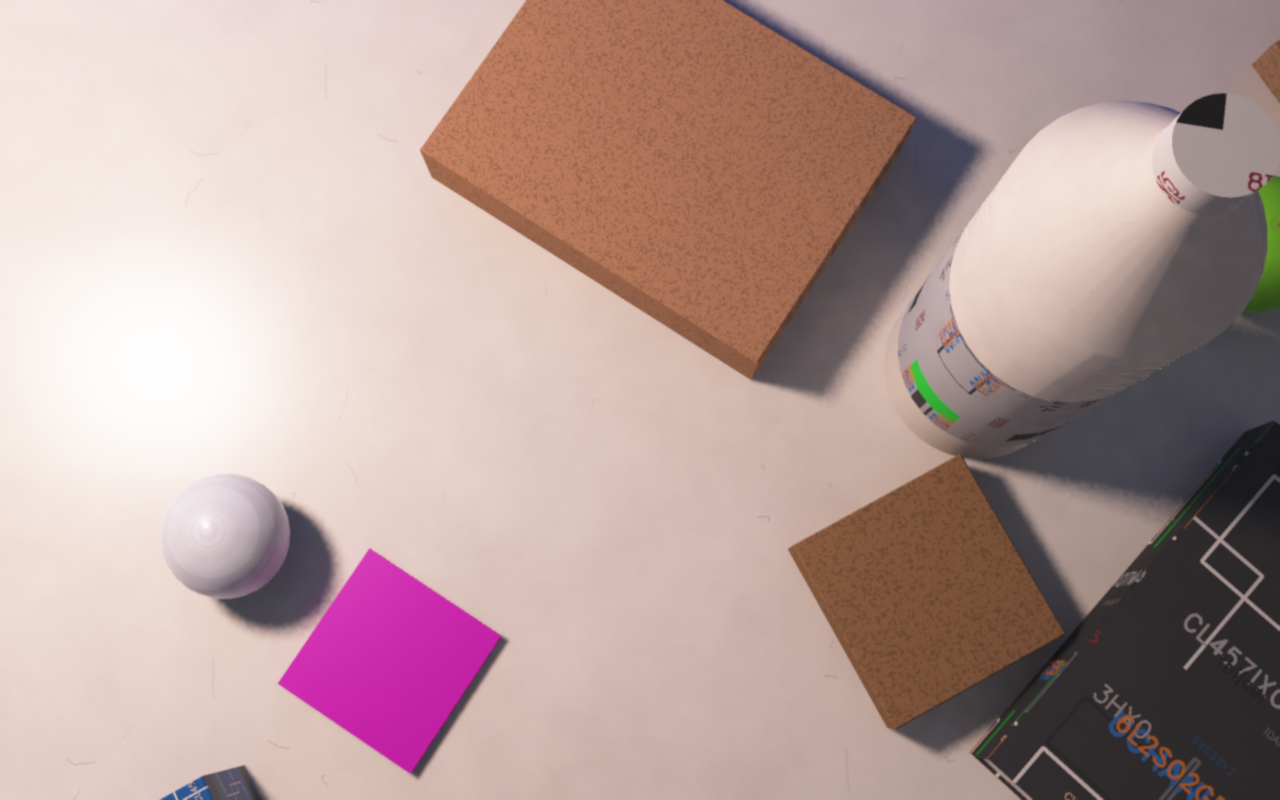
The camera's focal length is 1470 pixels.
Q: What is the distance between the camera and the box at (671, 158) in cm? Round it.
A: 68 cm
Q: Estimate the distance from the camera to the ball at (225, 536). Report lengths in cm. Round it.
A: 64 cm
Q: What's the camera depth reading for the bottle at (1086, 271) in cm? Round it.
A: 45 cm
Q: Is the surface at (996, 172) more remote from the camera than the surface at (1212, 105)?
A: yes
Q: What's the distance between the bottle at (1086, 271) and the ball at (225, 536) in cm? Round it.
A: 38 cm
